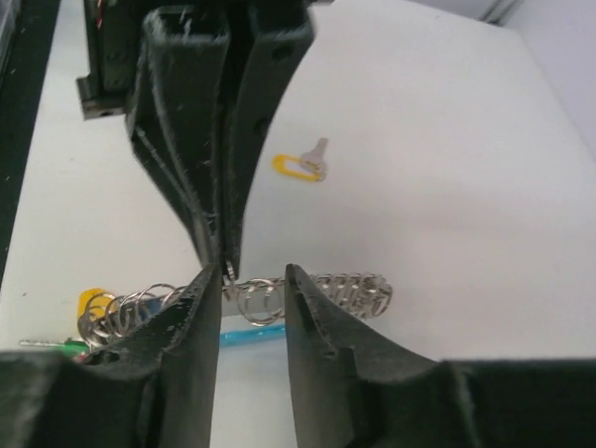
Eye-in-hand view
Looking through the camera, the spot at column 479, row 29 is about 28 inches away.
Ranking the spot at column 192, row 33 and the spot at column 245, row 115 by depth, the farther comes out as the spot at column 245, row 115.
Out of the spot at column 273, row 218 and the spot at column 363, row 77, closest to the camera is the spot at column 273, row 218.
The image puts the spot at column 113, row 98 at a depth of 7 inches.
